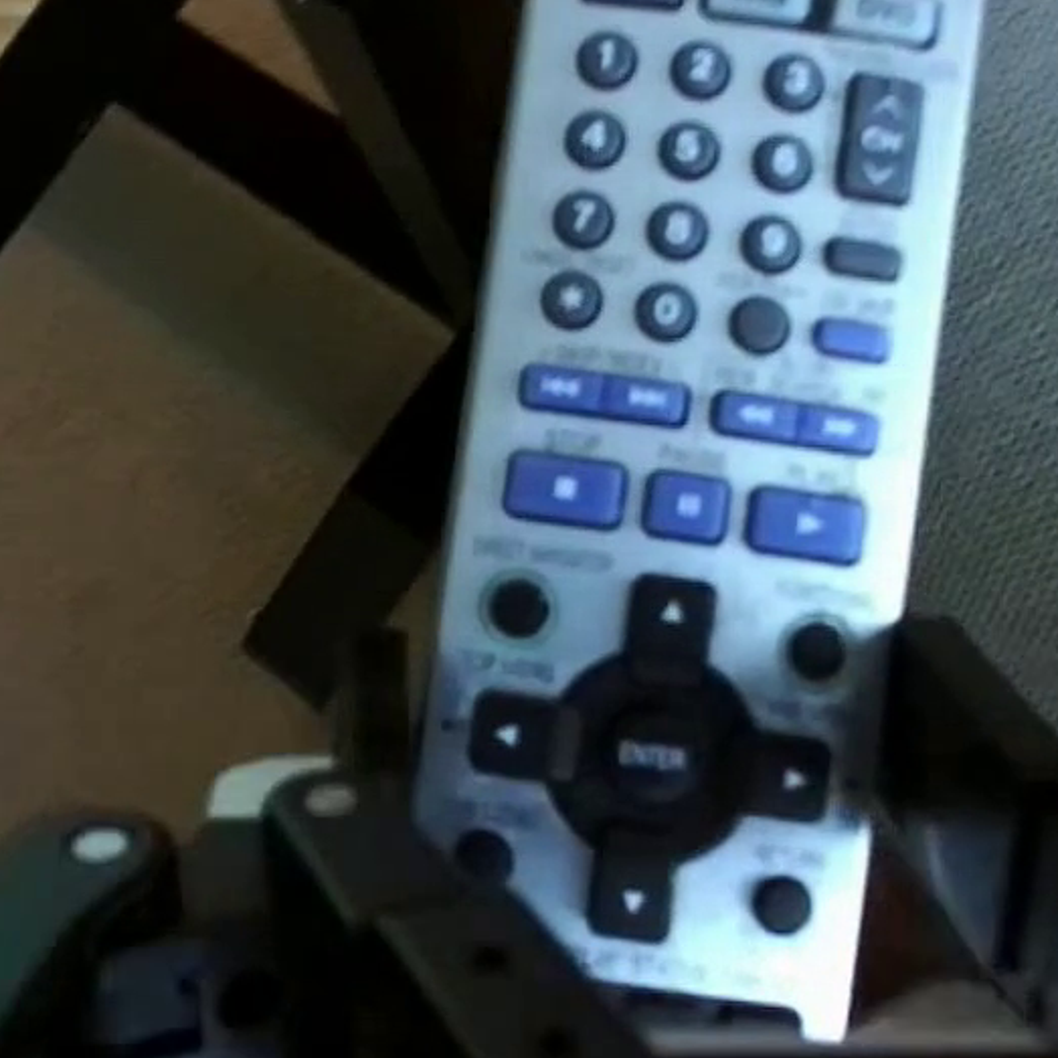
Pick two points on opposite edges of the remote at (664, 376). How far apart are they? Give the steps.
Actual size ≈ 5.1 cm
Edges: (477, 351), (928, 412)
Size in pixels = √((928 − 477)² + (412 − 351)²) = 455 px
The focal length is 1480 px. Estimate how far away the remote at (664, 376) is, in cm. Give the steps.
Depth = focal length × actual size ÷ size in pixels = 1480 × 5.1 ÷ 455 = 16.6 cm
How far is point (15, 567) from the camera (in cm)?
124.8
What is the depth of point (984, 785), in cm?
13.9
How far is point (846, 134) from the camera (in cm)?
16.9
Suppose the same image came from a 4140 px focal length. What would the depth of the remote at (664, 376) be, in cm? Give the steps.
Depth = focal length × actual size ÷ size in pixels = 4140 × 5.1 ÷ 455 = 46.4 cm
